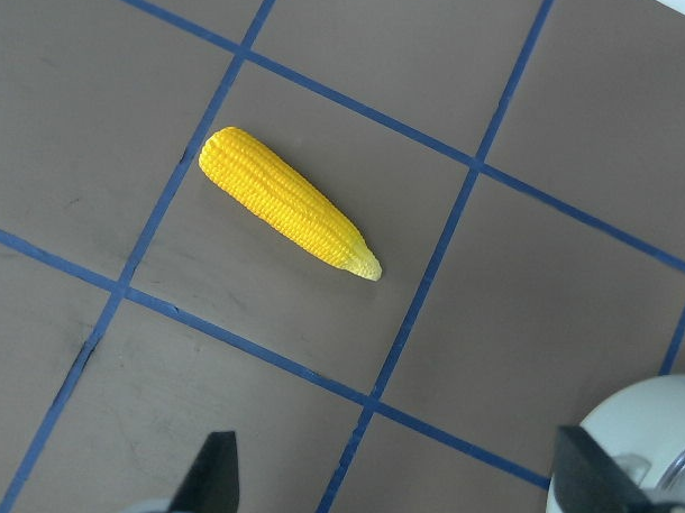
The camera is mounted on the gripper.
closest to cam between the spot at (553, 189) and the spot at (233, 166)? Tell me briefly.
The spot at (233, 166) is the nearer one.
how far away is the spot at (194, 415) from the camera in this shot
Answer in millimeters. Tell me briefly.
It's about 451 millimeters away.
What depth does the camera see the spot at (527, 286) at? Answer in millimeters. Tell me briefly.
That's 482 millimeters.
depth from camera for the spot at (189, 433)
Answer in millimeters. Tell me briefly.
The depth is 449 millimeters.
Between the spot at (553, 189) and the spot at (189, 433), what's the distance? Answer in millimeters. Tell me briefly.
399 millimeters or so.
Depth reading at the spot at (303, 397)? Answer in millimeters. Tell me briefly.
Roughly 459 millimeters.
